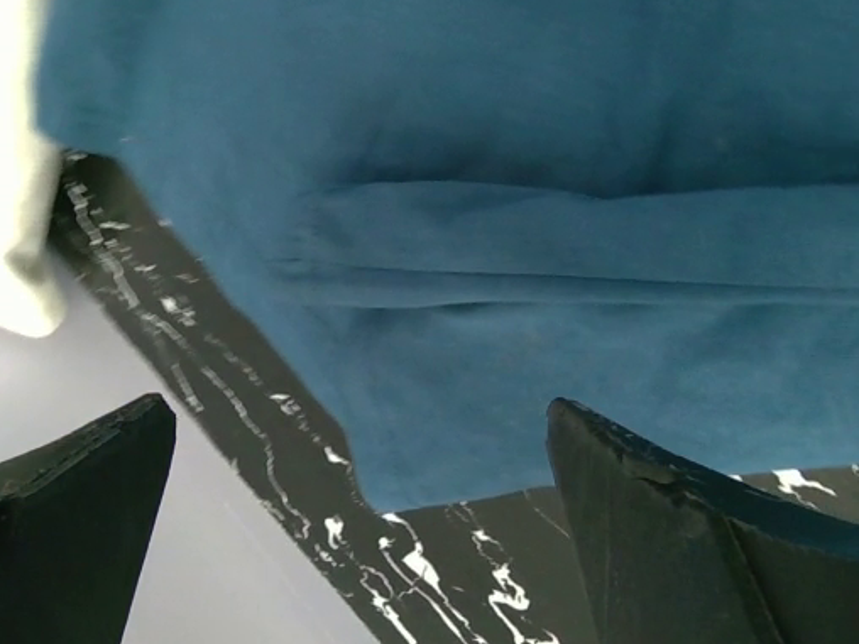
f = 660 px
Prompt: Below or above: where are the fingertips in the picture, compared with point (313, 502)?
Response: above

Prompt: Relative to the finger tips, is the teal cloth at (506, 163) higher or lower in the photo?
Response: higher

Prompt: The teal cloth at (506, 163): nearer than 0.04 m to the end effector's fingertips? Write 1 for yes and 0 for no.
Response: 0

